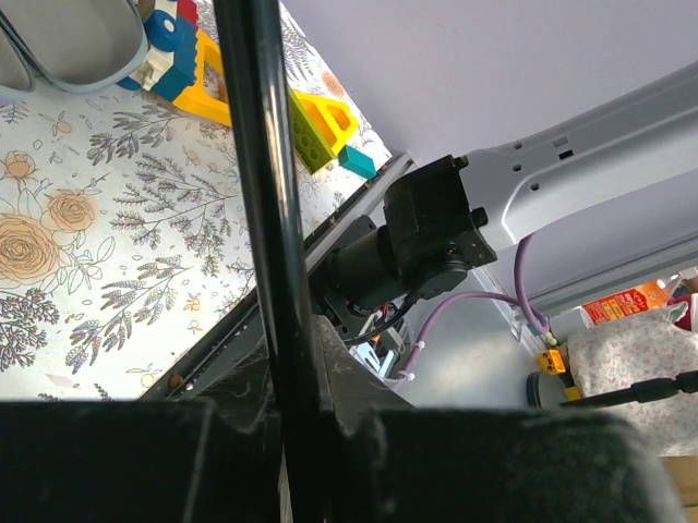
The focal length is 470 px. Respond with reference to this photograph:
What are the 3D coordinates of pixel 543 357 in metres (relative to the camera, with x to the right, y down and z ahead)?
(0.283, 0.141, 0.708)

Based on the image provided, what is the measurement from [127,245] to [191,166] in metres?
0.100

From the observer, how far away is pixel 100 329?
26.0cm

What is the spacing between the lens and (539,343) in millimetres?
755

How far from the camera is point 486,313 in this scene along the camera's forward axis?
2.167 ft

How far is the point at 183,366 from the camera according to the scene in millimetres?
291

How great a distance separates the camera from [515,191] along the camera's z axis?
1.056 feet

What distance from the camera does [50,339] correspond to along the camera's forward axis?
0.237 meters

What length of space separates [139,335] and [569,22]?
0.567 metres

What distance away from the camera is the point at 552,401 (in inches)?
25.56

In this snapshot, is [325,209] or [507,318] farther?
[507,318]

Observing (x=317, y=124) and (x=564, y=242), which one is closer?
(x=317, y=124)

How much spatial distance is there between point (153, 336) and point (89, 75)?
0.185 metres

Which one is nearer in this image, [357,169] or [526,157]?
[526,157]

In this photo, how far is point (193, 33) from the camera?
372 millimetres

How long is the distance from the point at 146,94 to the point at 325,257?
20.5 cm

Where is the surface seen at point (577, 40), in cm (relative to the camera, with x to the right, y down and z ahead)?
(26.0, -25.3, 56.1)
